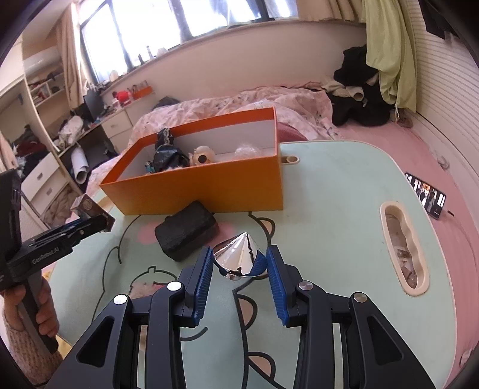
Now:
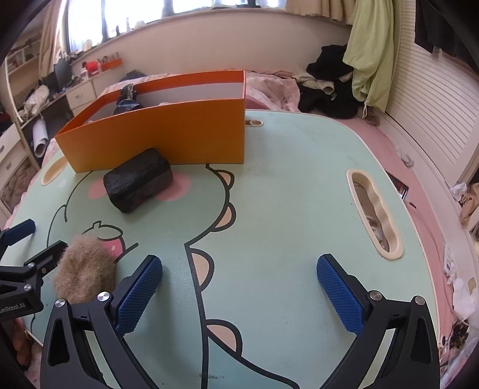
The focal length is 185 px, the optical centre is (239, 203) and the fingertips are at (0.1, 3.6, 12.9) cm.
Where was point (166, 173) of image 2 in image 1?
[212, 227]
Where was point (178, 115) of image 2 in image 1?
[219, 174]
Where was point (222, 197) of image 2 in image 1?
[265, 246]
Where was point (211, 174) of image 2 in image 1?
[254, 223]
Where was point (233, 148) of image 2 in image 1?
[272, 198]
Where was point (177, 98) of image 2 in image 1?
[213, 141]
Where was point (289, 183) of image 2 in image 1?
[325, 227]
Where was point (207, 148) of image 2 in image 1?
[248, 199]
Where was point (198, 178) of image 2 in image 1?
[242, 227]
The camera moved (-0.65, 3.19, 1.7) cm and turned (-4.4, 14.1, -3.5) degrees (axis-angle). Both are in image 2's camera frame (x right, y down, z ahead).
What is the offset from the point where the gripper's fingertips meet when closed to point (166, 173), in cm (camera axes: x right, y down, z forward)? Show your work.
In image 1: (212, 227)
Lens distortion: small
Corrected for the turn = (212, 227) rotated by (4.4, -14.1, 3.5) degrees = (162, 211)
Shift in y = 211 − 173 = 38 px
Pixels from centre = 211 − 203 = 8 px
Depth = (focal length × move down − pixels from centre × move ahead) / shift = (185 × 3.19 − 8 × 1.7) / 38 = (590.15 − 13.6) / 38 = 576.55 / 38 = 15.2 cm
Right of the camera ≈ -6.4 cm
Down from the camera ≈ -2.6 cm
From the fingertips = (right, down, depth) − fingertips = (-6.4, -2.6, 15.2) − (0.1, 3.6, 12.9) = (-6.5, -6.2, 2.3) cm
If I closed now, would that point be between the fingertips? no
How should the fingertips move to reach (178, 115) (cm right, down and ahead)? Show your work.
In image 1: (219, 174)
Lens distortion: too large to triangulate
Estimated depth ≈ 13.5 cm
Right of the camera ≈ -5.0 cm
Down from the camera ≈ -7.3 cm
From the fingertips = (right, down, depth) − fingertips = (-5.0, -7.3, 13.5) − (0.1, 3.6, 12.9) = (-5.1, -10.9, 0.6) cm
If I closed now, would that point be between the fingertips? no
